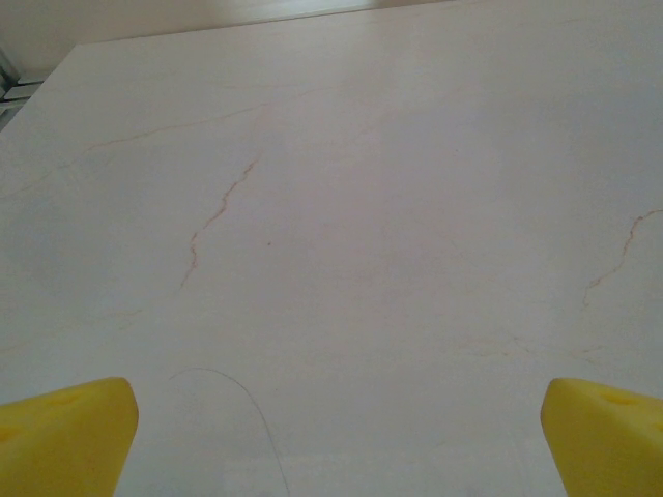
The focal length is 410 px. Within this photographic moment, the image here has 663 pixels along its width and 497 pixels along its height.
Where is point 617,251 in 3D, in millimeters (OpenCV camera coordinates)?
(131, 1, 184)

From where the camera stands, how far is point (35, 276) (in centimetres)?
21.0

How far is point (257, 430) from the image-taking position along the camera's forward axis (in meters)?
0.150

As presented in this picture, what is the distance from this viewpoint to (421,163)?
9.30 inches

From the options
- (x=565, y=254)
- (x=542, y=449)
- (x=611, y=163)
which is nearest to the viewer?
(x=542, y=449)

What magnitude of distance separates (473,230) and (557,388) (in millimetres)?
121

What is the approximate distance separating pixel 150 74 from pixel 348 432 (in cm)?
33.6

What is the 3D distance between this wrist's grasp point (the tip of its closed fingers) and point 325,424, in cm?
6.3

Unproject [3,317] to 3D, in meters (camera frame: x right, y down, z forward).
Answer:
(-0.159, 0.034, 0.196)

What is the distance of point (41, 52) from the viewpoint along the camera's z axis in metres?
0.407

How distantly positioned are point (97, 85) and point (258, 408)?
0.325m

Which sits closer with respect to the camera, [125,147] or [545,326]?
[545,326]

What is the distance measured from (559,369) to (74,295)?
8.66 inches

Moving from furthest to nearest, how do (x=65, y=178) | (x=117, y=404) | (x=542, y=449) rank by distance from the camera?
(x=65, y=178)
(x=542, y=449)
(x=117, y=404)

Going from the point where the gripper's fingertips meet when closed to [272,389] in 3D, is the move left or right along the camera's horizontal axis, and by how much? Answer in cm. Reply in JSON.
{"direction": "left", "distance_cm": 2.5}

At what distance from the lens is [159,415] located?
6.18 inches

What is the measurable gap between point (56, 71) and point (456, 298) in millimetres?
408

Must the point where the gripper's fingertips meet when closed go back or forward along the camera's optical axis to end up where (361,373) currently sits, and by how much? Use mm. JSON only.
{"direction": "forward", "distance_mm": 67}

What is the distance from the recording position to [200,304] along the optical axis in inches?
7.43

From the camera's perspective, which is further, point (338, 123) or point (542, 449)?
point (338, 123)

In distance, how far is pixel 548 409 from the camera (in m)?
0.092

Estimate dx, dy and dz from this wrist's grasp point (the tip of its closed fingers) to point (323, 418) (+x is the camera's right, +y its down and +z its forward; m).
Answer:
(-0.005, 0.028, 0.057)

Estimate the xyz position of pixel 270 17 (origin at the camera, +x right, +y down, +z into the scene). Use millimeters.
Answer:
(-60, -226, 396)

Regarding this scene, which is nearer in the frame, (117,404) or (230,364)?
(117,404)

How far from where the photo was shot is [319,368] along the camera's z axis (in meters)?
0.163

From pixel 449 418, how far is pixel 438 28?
1.058 ft

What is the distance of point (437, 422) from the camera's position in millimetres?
145
